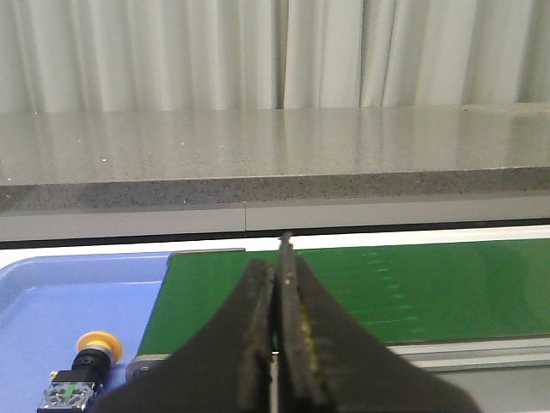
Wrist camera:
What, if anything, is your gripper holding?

Nothing that can be seen

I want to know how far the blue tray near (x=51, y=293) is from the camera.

490 mm

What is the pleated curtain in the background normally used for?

Blocking light or giving privacy

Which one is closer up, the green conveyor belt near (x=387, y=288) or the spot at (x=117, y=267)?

the green conveyor belt near (x=387, y=288)

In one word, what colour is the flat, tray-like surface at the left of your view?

Blue

